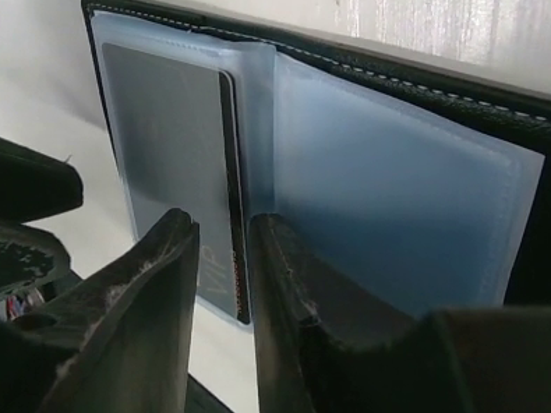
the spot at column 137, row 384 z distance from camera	0.062 m.
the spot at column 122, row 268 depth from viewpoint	0.096 m.
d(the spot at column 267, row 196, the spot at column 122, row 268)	0.058 m.
